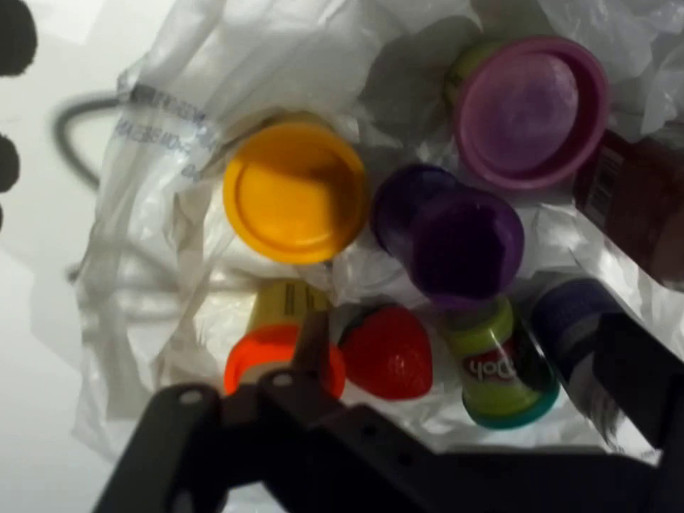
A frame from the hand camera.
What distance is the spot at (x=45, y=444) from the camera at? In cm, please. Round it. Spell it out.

thirty-two centimetres

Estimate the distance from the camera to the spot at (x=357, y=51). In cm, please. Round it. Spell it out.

nineteen centimetres

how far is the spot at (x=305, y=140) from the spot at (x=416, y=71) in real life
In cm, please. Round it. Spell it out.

six centimetres

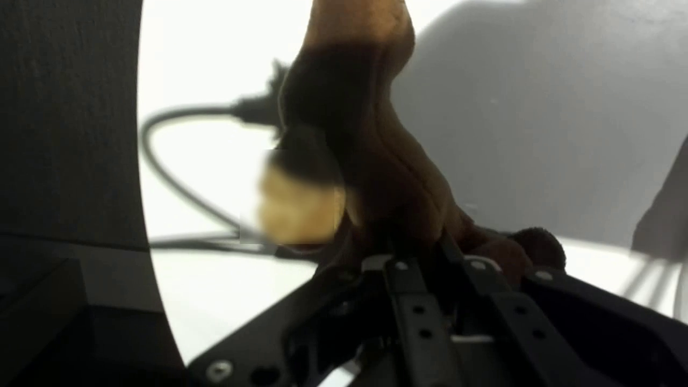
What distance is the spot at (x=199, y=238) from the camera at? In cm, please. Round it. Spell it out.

twenty-six centimetres

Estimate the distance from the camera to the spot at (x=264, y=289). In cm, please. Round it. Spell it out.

twenty-seven centimetres

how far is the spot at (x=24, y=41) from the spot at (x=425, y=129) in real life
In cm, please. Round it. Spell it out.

one hundred thirty-six centimetres

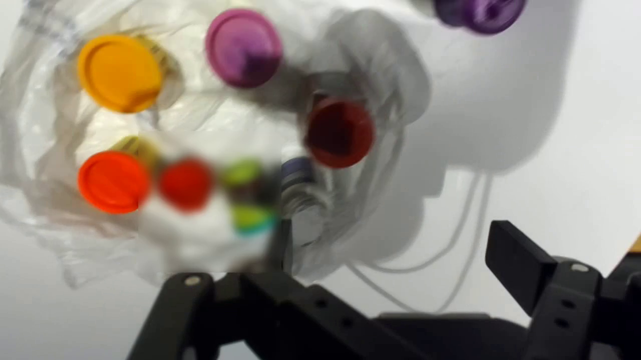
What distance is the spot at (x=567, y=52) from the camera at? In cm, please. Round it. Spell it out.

thirty-three centimetres

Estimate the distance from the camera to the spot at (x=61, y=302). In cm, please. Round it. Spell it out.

forty-one centimetres

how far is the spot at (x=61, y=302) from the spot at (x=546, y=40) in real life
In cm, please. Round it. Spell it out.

fifty-six centimetres

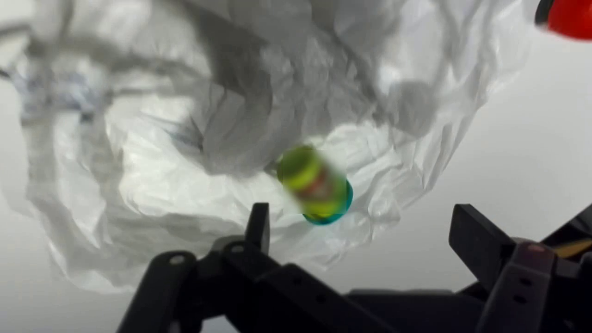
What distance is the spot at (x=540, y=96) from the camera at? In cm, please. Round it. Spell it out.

thirty-two centimetres

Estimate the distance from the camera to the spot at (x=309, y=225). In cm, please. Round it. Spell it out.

thirty-four centimetres

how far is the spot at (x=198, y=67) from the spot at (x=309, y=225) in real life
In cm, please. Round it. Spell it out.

nineteen centimetres

